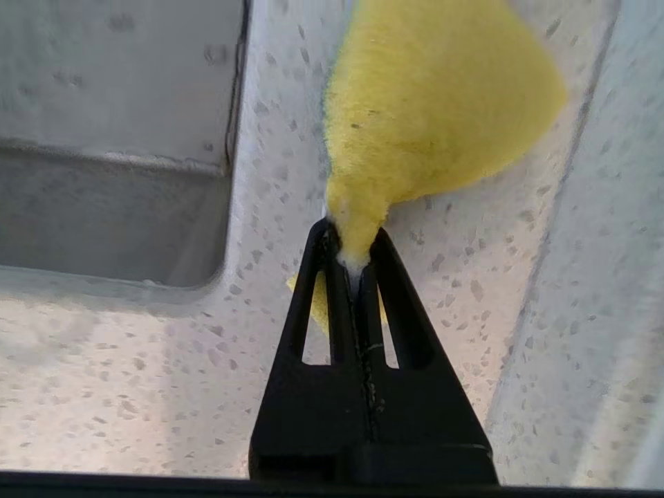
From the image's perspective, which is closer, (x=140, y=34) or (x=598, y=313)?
(x=598, y=313)

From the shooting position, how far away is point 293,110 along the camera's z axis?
0.13m

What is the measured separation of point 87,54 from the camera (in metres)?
0.31

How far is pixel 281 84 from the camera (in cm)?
12.4

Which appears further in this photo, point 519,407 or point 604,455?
point 519,407

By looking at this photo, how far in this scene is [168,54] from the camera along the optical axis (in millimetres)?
315

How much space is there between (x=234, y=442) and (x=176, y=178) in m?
0.23

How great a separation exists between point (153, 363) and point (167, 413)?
19 millimetres

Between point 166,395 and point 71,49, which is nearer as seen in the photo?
point 166,395

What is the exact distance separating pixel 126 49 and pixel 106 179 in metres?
0.10

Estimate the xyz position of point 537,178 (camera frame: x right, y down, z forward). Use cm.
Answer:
(6.3, -2.2, 14.1)

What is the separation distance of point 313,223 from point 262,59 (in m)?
0.05

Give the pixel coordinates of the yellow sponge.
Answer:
(428, 111)

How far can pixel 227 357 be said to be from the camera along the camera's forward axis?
0.15 meters

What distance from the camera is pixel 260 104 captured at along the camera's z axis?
125 mm

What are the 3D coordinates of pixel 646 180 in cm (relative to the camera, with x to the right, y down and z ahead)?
(8.1, -1.8, 11.9)

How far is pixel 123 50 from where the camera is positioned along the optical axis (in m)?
0.31

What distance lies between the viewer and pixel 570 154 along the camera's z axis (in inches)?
5.41
